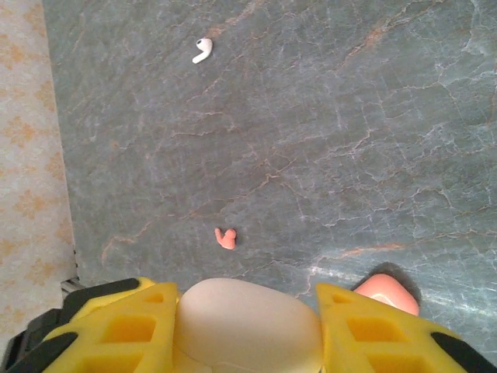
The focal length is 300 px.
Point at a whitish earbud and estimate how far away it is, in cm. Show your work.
Position in the image: (204, 49)
Endpoints: (200, 61), (206, 38)
Span in pixels = sqrt((206 - 200)^2 + (61 - 38)^2) = 24 px
Real span: about 2.4 cm
Distance from the camera = focal length * real span / span in pixels = 300 * 2.4 / 24 = 30.0 cm
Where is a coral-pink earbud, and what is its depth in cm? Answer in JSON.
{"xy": [225, 238], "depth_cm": 34.0}
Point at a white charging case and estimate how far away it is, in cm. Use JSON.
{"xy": [247, 318], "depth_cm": 7.1}
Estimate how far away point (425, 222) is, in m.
0.233
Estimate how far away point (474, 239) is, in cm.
21.7
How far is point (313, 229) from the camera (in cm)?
28.9
